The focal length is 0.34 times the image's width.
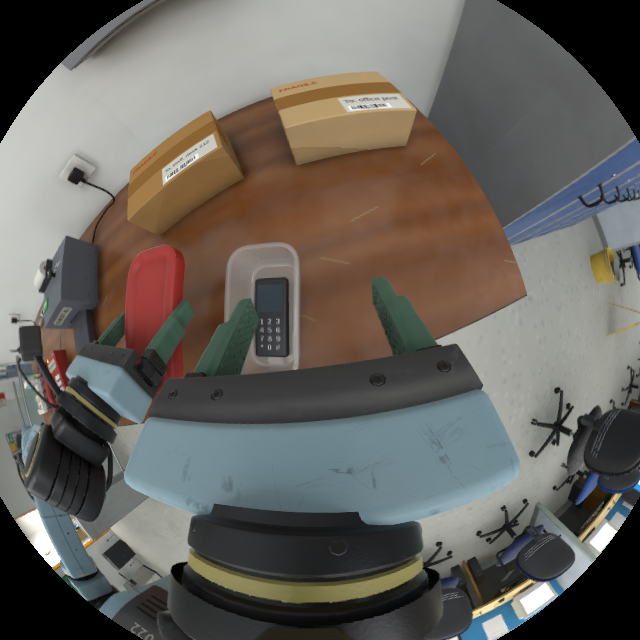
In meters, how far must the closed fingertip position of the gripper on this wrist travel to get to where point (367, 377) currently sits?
0.099

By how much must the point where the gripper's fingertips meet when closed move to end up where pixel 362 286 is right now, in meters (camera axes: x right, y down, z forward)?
(0.062, -0.030, 0.135)

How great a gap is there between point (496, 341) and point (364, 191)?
1293 mm

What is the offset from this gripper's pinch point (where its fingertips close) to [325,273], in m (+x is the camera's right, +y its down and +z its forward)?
(0.013, -0.049, 0.141)

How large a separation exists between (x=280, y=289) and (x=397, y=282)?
0.156m

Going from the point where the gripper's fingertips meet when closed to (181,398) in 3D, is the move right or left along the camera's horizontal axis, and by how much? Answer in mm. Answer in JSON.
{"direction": "left", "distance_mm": 43}

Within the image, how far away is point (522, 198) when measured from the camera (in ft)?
1.015

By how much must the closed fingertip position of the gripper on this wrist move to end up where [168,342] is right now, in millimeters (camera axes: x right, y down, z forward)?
(-134, 35, 17)

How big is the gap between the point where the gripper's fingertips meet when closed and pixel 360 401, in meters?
0.105

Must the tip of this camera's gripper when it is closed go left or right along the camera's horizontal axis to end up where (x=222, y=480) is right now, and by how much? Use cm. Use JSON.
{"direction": "left", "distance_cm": 1.7}

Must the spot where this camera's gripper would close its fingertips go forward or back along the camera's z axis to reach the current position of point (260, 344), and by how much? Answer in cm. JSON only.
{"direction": "forward", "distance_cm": 12.6}

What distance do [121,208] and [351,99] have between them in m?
0.580

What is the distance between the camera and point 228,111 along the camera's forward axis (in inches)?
12.67

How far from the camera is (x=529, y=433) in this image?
3.159 feet

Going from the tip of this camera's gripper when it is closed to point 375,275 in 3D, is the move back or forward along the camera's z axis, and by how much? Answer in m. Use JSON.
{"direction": "forward", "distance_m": 0.134}

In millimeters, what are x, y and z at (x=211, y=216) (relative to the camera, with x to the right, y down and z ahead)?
(-185, -176, 315)

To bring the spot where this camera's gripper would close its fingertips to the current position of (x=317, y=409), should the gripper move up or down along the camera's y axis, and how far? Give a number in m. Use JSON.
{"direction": "down", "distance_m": 0.038}

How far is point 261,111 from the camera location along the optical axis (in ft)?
1.039

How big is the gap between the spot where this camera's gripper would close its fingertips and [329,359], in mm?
153

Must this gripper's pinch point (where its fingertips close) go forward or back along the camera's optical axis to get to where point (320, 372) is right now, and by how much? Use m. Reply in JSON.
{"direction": "back", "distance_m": 0.087}
